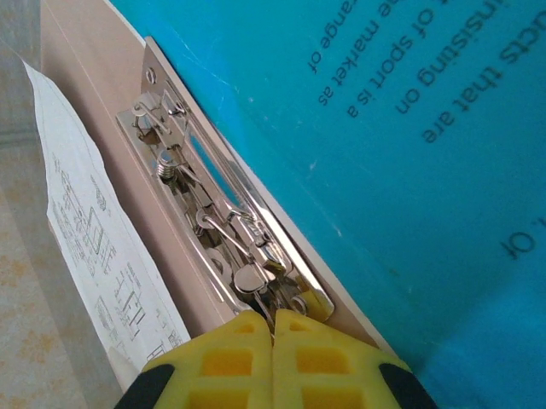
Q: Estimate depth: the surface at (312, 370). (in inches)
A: roughly 3 inches
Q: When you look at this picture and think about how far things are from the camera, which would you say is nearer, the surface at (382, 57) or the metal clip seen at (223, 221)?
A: the surface at (382, 57)
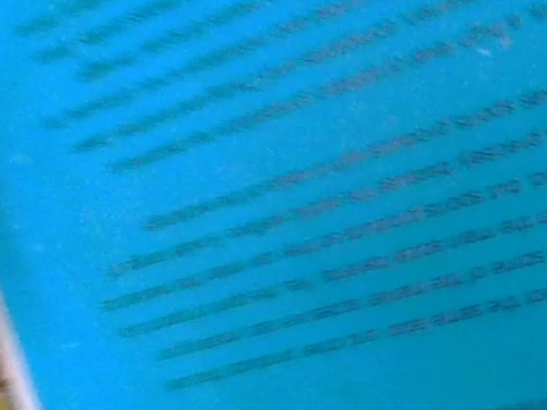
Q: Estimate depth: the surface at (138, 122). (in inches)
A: roughly 5 inches
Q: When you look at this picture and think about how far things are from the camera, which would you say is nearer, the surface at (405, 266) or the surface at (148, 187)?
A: the surface at (405, 266)
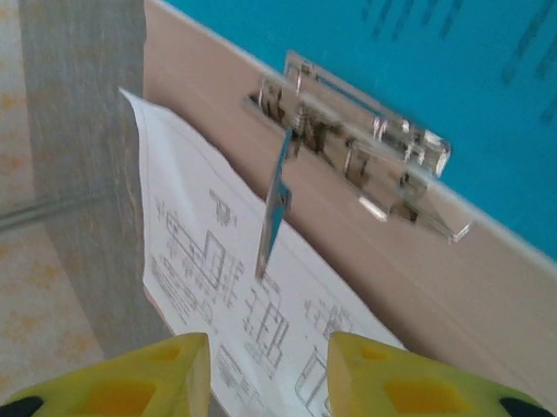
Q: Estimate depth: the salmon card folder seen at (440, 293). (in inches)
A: roughly 6 inches
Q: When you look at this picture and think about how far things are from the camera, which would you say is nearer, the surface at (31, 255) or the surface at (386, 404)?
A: the surface at (386, 404)
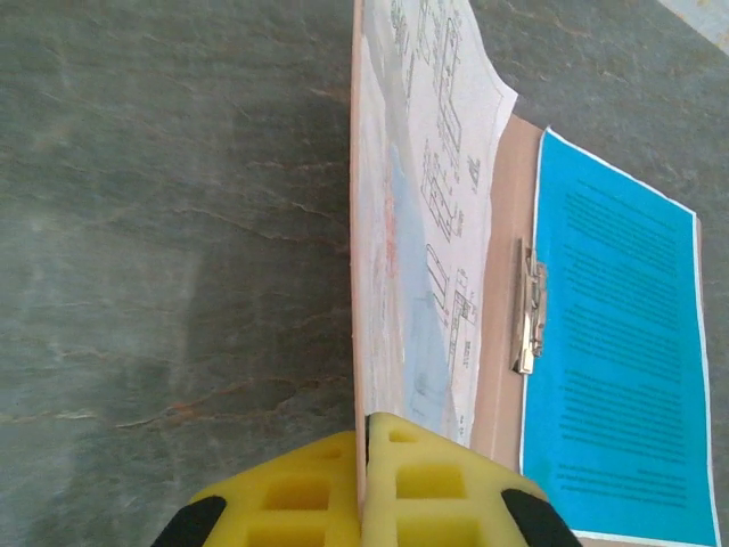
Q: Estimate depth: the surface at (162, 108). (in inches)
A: roughly 9 inches
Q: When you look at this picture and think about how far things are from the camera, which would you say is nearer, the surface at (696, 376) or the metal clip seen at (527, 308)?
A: the metal clip seen at (527, 308)
